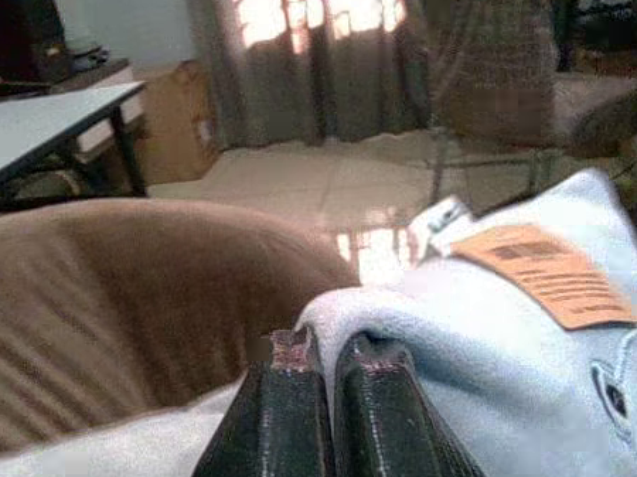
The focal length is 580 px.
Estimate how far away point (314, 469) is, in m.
0.064
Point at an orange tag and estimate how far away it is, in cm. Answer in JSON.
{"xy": [541, 263], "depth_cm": 15.7}
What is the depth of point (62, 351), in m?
0.596
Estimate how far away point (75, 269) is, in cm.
63.3
